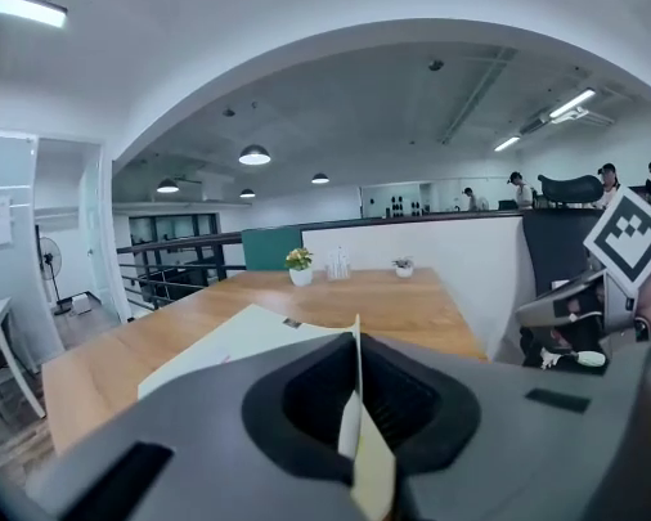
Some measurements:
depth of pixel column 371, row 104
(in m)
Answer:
3.062 m
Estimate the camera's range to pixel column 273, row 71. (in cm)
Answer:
101.9 cm
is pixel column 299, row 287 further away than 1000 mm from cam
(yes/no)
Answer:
no
